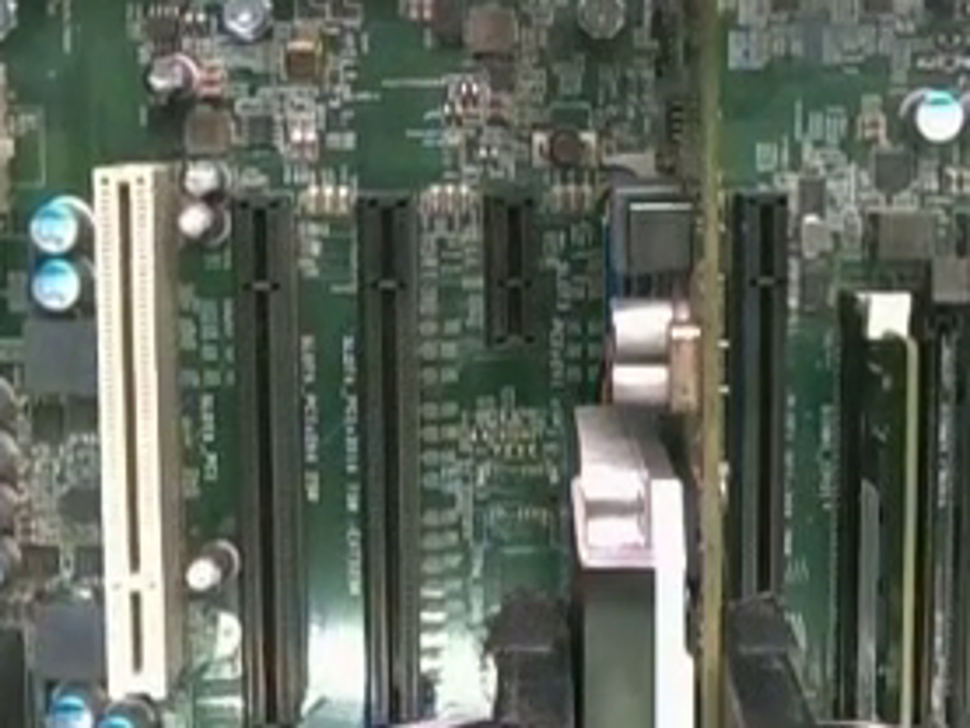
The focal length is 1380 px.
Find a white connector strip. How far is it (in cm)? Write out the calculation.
Location: (134, 194)
Endpoints: (134, 165), (144, 694)
Size in the image = √((144 − 134)² + (694 − 165)²) = 529 px
True size ≈ 8.5 cm
Distance from the camera = focal length × true size ÷ size in the image = 1380 × 8.5 ÷ 529 = 22.2 cm
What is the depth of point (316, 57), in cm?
22.9
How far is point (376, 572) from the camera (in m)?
0.234
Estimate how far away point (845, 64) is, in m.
0.233
